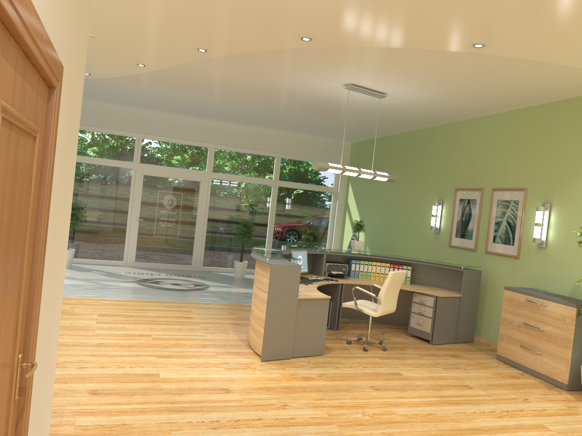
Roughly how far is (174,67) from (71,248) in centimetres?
524

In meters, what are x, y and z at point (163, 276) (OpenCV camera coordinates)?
(-2.65, 1.22, 10.47)

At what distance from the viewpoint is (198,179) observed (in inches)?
462

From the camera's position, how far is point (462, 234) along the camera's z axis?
829 centimetres

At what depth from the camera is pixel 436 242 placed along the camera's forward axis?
8959mm

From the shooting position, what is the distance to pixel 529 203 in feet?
23.0

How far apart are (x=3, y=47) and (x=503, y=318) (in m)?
6.71

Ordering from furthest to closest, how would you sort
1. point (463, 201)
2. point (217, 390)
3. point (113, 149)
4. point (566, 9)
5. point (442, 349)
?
point (113, 149), point (463, 201), point (442, 349), point (217, 390), point (566, 9)

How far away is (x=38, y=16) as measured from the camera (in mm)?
1273

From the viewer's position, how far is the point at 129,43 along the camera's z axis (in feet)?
18.7

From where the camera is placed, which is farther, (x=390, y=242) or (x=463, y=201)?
(x=390, y=242)

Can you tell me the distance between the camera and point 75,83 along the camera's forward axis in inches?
94.4

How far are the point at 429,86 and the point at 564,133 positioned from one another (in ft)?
6.04

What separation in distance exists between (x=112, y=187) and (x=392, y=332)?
6.97 metres

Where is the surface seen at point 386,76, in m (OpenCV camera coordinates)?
(1.22, -1.81, 6.44)

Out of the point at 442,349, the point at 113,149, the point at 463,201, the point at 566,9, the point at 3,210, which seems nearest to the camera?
the point at 3,210

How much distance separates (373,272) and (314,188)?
502 centimetres

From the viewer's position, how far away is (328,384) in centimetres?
501

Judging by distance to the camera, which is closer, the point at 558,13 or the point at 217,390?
the point at 558,13

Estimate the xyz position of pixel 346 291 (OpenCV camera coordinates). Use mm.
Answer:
(897, 1192, 8162)

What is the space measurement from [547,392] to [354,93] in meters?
4.66

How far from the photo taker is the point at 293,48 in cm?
522
